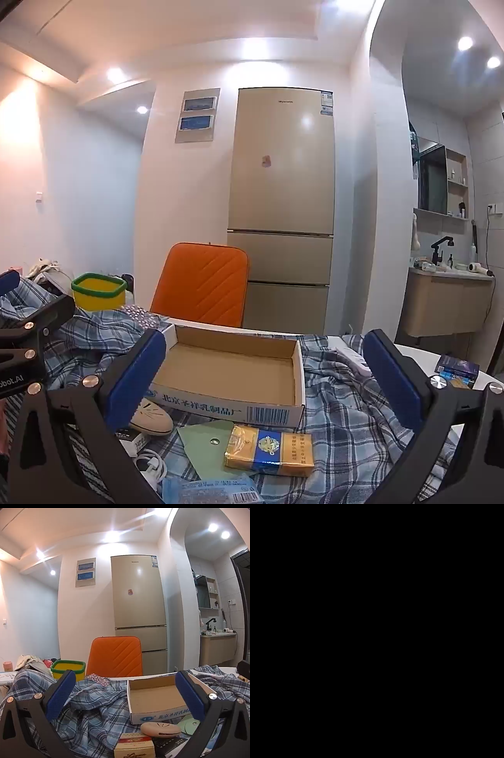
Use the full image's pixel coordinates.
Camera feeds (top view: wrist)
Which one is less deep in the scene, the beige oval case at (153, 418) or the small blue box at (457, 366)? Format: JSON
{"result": "beige oval case"}
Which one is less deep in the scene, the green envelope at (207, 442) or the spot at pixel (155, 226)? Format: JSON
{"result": "green envelope at (207, 442)"}
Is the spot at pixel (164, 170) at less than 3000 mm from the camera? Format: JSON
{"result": true}
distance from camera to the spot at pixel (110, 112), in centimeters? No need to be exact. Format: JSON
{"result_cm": 226}
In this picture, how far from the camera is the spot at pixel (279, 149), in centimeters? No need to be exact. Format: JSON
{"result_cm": 111}
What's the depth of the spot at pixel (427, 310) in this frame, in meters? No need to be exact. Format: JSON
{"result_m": 1.11}
